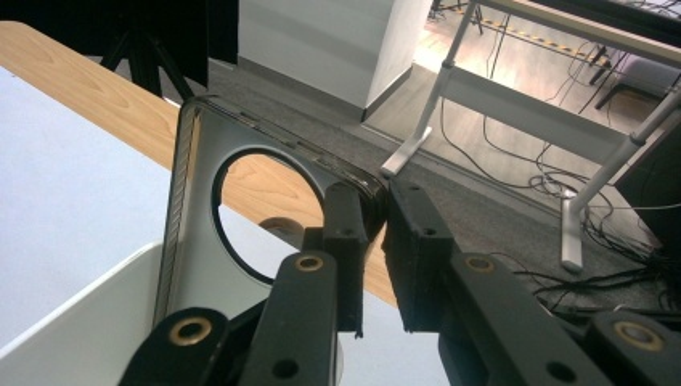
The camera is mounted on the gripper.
* **more remote of the case at x=198, y=274 and the spot at x=601, y=227:** The spot at x=601, y=227.
* **the spot at x=126, y=332 camera depth:** 0.5 feet.
* **depth reading for the spot at x=521, y=106:** 4.6 feet.
* **the spot at x=386, y=142 depth estimate:** 5.4 feet.
* **measured depth of the spot at x=534, y=304:** 0.2 feet.
* **the spot at x=403, y=81 observed depth:** 7.1 feet.
